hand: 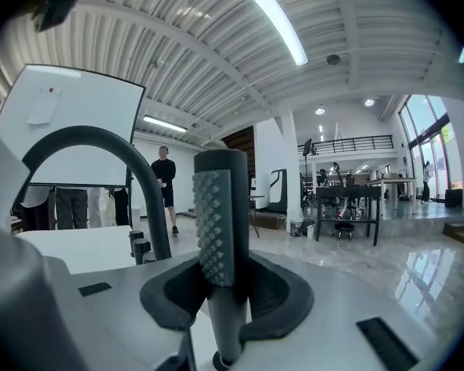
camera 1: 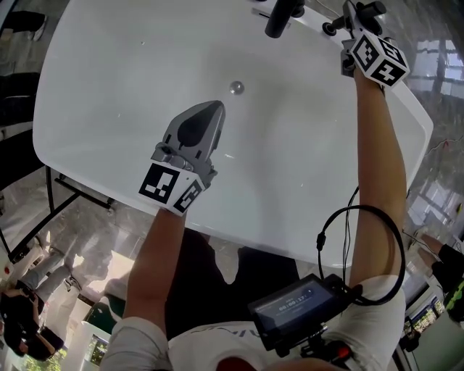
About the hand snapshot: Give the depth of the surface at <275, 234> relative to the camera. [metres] 2.15 metres.
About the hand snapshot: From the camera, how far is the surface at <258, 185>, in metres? 3.04 metres.
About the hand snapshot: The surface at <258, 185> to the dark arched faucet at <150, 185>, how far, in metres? 3.00 metres.
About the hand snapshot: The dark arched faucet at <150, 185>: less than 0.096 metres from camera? No.
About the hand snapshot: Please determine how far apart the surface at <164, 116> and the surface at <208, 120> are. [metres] 1.28 metres.
